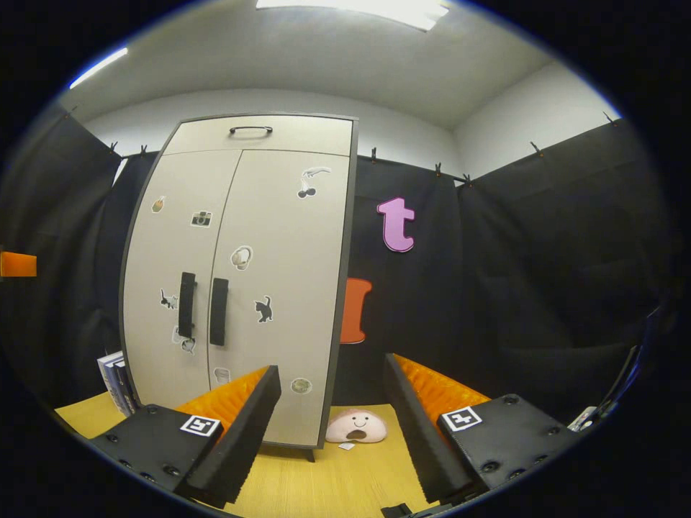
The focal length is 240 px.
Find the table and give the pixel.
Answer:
[324, 475]

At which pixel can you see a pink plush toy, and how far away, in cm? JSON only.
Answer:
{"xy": [356, 427], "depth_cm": 60.3}

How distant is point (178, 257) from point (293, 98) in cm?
239.8

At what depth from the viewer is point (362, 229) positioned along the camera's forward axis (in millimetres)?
1075

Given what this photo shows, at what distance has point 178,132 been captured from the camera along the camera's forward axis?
1.620ft

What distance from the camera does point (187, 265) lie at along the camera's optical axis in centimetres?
42.4

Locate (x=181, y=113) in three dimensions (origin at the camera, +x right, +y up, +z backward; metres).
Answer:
(-1.735, 1.857, -1.525)

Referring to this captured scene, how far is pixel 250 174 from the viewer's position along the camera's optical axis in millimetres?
490

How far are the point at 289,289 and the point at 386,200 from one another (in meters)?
0.859

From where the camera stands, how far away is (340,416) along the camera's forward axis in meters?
0.650

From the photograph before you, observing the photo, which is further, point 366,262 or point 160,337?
point 366,262

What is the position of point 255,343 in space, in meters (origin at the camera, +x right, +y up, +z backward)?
(-0.178, -0.194, -0.410)

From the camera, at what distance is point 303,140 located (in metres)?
0.548

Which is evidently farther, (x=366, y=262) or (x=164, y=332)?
(x=366, y=262)

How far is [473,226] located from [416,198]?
36.8 centimetres

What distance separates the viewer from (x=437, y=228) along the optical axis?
3.766ft

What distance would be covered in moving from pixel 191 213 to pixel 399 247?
890 millimetres

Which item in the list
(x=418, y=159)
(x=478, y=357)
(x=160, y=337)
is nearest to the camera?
(x=160, y=337)

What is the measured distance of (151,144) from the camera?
4.549 ft
